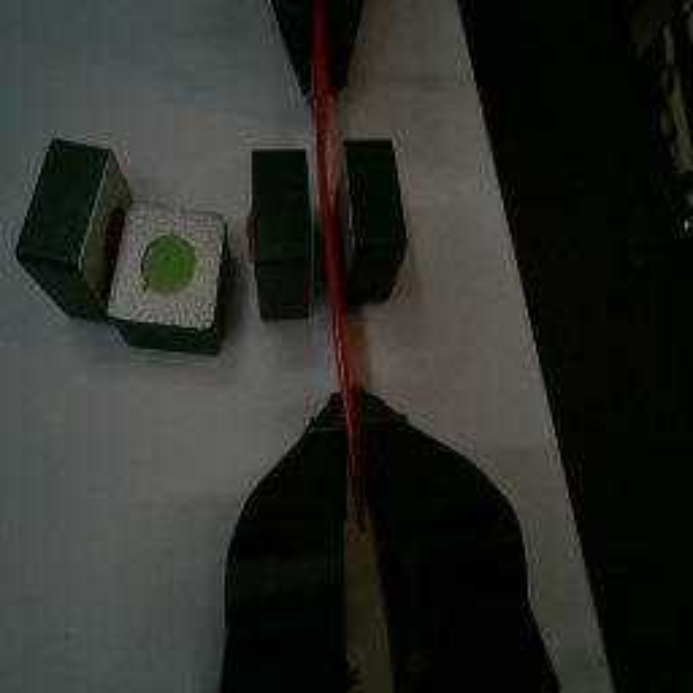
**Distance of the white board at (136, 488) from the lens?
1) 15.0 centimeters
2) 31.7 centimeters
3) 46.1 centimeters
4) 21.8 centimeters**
1)

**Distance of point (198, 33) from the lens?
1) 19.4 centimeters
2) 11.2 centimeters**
1)

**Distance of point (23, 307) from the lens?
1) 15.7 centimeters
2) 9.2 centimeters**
1)

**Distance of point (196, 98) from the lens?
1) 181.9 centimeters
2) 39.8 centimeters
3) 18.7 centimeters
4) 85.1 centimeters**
3)

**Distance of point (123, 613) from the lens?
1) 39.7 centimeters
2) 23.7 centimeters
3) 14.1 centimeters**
3)

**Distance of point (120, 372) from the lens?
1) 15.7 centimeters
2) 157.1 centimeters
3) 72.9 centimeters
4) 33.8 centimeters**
1)

